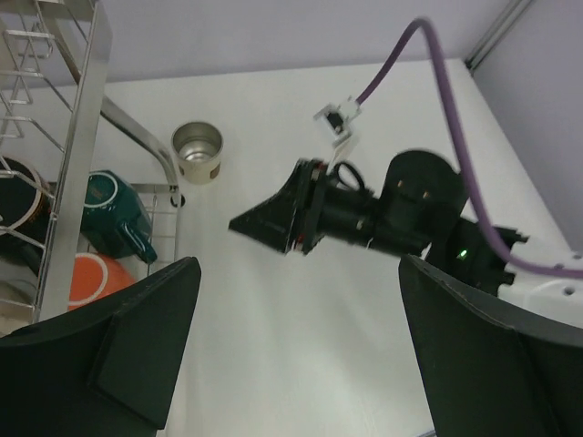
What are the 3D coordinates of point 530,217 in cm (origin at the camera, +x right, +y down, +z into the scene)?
(47.9, -0.4, 72.1)

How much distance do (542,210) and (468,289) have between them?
0.782 m

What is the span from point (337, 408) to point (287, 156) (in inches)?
16.78

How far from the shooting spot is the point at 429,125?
0.767 metres

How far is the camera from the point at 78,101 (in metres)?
0.214

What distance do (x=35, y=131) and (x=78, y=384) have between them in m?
0.671

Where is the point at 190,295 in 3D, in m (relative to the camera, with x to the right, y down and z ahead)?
(-0.041, 0.030, 0.139)

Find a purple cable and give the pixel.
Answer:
[437, 64]

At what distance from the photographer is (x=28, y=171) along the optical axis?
1.290ft

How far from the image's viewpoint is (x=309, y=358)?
53.0cm

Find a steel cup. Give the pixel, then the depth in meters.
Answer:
(198, 152), 0.599 meters

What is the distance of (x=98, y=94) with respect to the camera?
9.49 inches

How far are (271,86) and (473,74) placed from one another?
22.00 inches

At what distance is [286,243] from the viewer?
1.203 ft

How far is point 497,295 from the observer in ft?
0.968

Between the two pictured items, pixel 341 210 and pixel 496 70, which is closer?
pixel 341 210

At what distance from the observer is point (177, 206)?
579mm

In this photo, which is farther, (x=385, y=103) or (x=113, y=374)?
(x=385, y=103)

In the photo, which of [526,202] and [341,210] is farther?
[526,202]
